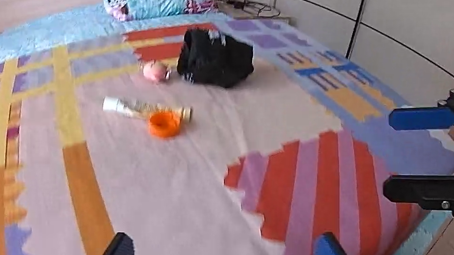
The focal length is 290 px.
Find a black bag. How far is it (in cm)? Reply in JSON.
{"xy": [213, 56], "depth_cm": 31.8}
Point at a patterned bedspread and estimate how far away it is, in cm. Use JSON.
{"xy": [9, 181], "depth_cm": 21.3}
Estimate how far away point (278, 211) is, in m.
0.234
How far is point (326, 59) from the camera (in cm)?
49.3
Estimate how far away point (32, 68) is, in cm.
35.7
